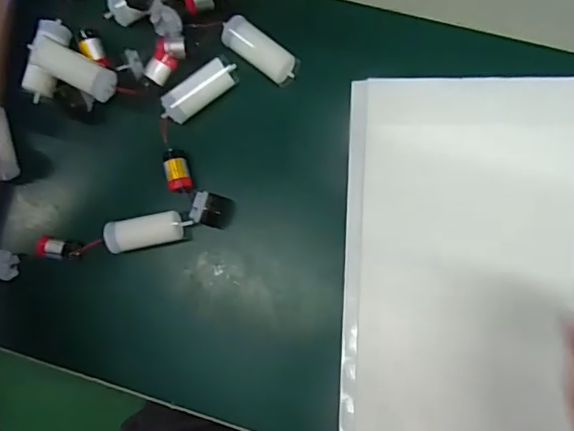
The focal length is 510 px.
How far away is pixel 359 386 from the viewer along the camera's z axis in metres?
0.319

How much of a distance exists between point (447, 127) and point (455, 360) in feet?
0.486

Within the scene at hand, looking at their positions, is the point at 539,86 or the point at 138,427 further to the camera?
the point at 138,427

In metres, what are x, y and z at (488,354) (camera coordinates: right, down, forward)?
(0.125, 0.086, 0.307)

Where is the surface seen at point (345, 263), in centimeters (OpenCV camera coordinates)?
(3.9, 3.2, 33.3)

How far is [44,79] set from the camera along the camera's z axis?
36.2 centimetres

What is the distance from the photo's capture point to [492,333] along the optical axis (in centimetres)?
30.9

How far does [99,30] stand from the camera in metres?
0.363

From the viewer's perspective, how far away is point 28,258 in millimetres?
367

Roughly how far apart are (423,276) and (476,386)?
7.5 cm

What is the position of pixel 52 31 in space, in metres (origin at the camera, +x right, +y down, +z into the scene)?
(-0.159, -0.124, 0.366)

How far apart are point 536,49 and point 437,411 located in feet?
0.784

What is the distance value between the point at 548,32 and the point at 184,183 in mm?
253

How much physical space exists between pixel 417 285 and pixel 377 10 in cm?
18.5

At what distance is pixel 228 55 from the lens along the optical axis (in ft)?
1.156

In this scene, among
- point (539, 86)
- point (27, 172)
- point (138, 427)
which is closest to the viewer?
point (539, 86)

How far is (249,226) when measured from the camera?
35.1cm

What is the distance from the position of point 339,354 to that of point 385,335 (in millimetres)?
32

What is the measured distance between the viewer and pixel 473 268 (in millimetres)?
320

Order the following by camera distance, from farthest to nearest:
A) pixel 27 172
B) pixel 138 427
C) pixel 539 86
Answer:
pixel 138 427, pixel 27 172, pixel 539 86

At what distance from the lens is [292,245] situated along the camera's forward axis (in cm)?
34.1

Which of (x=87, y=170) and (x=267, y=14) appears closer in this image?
(x=267, y=14)
